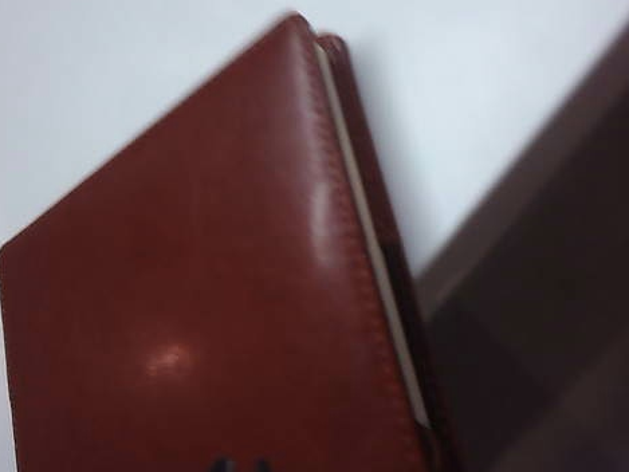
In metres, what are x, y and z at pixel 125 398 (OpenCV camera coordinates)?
(-0.068, 0.059, 0.219)

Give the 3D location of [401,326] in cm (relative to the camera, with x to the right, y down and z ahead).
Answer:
(2.2, 2.3, 15.8)

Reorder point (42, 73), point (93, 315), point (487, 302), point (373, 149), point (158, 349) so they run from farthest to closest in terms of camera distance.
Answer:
point (487, 302) > point (42, 73) > point (93, 315) > point (158, 349) > point (373, 149)

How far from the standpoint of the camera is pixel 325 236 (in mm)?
162

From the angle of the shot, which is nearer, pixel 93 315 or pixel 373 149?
pixel 373 149

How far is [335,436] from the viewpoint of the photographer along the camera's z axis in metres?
0.155

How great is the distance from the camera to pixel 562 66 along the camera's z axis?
0.149 metres

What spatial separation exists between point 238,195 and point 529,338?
31.79 inches

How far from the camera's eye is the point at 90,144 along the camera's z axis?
29.7 centimetres

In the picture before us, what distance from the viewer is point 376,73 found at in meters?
0.186

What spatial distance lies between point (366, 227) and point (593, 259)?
784 millimetres

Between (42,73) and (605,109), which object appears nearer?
(605,109)

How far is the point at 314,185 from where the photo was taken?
16.6cm

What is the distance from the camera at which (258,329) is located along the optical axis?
0.578ft

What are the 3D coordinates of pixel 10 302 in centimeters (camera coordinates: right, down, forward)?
(-14.6, 3.2, 28.9)

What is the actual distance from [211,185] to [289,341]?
0.059 m

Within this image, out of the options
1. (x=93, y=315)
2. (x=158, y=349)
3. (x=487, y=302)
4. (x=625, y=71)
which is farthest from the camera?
(x=487, y=302)

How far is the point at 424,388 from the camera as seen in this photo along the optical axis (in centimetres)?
15.4

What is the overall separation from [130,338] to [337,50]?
4.88 inches

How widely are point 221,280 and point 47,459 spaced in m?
0.132

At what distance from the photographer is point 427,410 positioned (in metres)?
0.151

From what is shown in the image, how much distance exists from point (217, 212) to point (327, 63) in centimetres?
5.7

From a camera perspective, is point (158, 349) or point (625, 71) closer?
point (625, 71)
